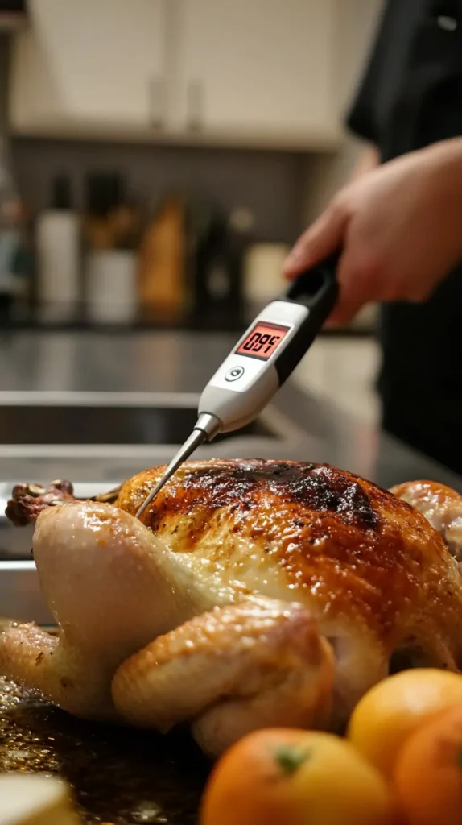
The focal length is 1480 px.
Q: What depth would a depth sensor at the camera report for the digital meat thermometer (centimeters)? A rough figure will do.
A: 81
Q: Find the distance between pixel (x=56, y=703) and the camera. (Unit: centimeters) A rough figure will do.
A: 74
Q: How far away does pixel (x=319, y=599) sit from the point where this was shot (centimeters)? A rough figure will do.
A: 72
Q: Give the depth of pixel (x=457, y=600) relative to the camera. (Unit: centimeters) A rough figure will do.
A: 74
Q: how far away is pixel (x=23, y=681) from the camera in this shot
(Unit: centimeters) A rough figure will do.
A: 75
